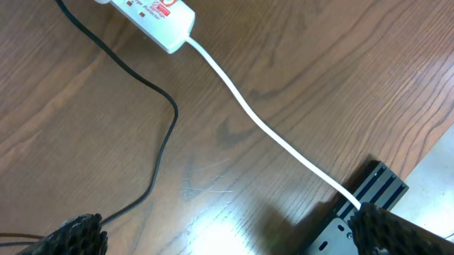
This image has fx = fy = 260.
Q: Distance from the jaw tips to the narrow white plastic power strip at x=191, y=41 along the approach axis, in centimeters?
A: 30.6 centimeters
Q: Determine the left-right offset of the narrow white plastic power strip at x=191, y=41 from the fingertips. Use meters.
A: 0.041 meters left
